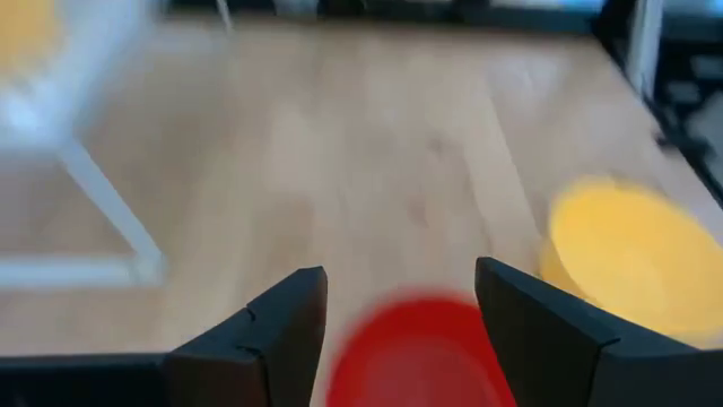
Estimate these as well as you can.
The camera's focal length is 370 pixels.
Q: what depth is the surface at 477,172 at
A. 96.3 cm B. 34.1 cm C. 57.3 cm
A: B
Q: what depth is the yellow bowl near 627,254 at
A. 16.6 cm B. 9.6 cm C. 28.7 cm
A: C
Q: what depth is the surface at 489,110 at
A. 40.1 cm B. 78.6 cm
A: A
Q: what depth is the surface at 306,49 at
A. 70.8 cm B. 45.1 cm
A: B
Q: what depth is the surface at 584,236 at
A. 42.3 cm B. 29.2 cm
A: B
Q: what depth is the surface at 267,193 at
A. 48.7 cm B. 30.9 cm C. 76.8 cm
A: B
